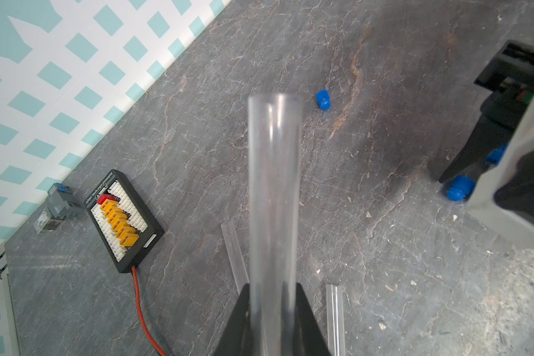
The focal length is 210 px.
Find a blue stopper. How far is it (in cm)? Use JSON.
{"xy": [460, 190], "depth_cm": 19.3}
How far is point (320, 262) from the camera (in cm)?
21.8
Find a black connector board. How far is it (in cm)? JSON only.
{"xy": [114, 185], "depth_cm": 31.5}
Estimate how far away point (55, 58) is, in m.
0.32
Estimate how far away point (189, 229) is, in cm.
27.5
